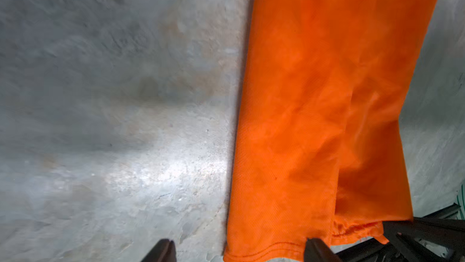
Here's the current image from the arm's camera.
[INFO] the hem @ [267, 254] L/R of the gripper: Right
[INFO] remaining stroke from the gripper tips to the hem @ [267, 254]: 0.069 meters
